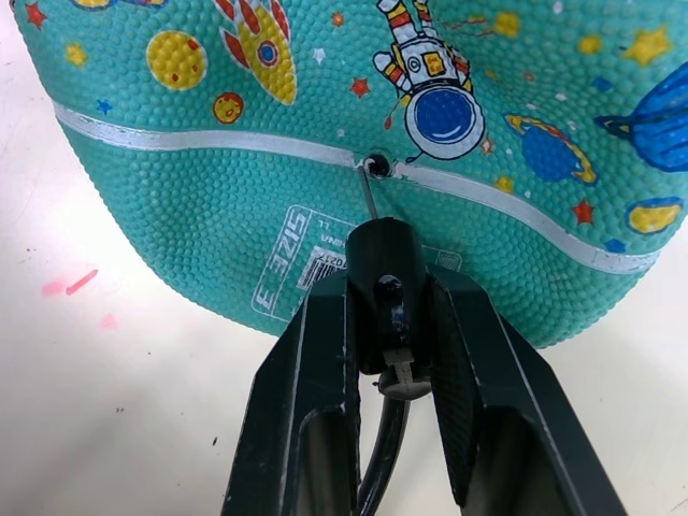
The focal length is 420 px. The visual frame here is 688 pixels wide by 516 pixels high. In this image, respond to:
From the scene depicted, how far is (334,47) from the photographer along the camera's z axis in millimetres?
95

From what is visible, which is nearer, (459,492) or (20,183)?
(459,492)

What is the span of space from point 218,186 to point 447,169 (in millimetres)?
59

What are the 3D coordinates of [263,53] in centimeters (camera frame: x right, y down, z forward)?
(-1.9, -4.7, 9.7)

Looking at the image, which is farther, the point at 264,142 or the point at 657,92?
the point at 264,142

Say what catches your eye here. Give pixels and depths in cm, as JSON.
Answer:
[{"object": "hose end fitting", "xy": [386, 282], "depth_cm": 8.3}]

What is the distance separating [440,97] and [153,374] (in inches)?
5.63

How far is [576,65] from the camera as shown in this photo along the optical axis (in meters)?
0.064

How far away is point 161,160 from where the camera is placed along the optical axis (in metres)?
0.100

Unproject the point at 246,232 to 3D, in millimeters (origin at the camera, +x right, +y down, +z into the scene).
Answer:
(-27, -6, 116)

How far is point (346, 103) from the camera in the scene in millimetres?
102

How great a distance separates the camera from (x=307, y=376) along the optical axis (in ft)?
0.208

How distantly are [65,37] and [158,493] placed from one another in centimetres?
14.2

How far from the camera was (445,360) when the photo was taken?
75 millimetres

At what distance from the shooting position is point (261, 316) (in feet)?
0.386

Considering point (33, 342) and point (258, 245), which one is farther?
point (33, 342)

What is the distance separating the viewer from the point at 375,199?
0.112m

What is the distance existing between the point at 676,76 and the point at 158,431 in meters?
0.175
